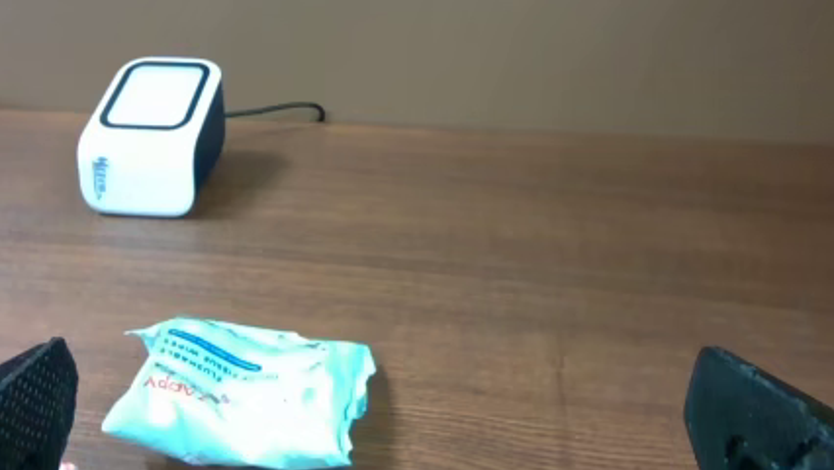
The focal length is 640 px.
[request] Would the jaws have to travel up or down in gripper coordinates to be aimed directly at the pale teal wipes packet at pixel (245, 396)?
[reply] For pointing at the pale teal wipes packet at pixel (245, 396), the required vertical shift in the end effector's frame is down.
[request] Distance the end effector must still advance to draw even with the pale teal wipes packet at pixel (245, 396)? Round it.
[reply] I'd say 0.14 meters.
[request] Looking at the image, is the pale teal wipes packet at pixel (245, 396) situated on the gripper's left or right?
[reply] Left for the pale teal wipes packet at pixel (245, 396).
